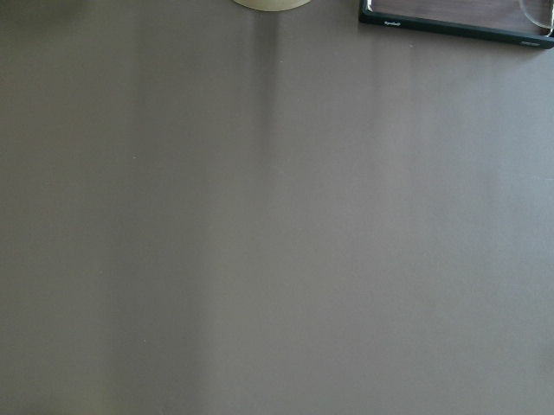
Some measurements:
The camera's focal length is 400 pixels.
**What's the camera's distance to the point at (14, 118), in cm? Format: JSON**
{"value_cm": 38.9}

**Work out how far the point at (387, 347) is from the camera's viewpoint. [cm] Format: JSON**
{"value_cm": 39.9}

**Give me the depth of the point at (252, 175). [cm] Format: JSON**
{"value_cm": 40.0}

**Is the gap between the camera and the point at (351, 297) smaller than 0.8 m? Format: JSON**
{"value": true}

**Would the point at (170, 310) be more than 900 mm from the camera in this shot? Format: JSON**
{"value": false}

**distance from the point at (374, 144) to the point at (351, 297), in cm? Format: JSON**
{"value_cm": 15.7}

